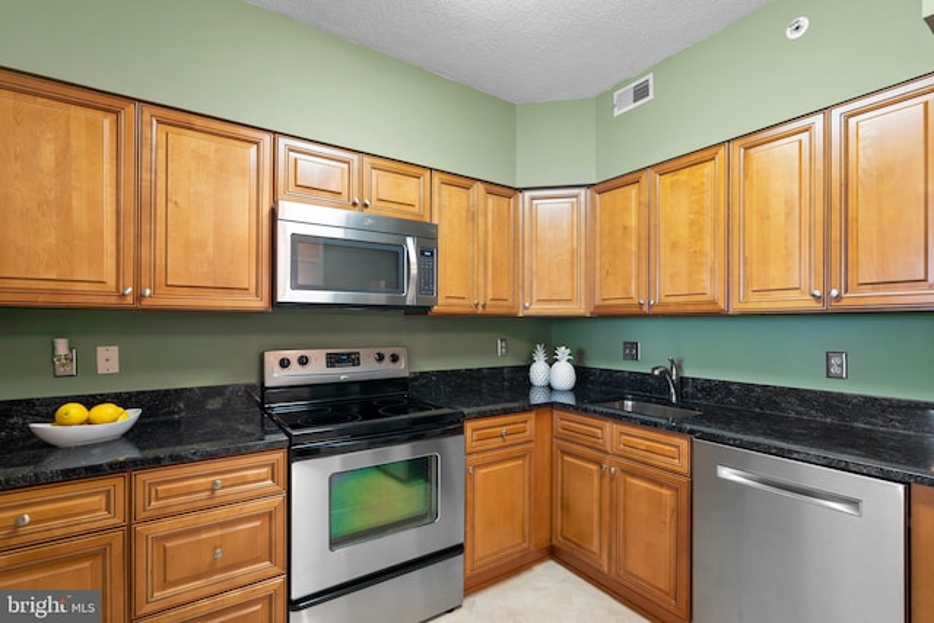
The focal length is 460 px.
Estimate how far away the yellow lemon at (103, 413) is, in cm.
160.2
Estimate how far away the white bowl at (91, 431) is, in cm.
153.2
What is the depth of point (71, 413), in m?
1.561
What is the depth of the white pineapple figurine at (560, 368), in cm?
294.1
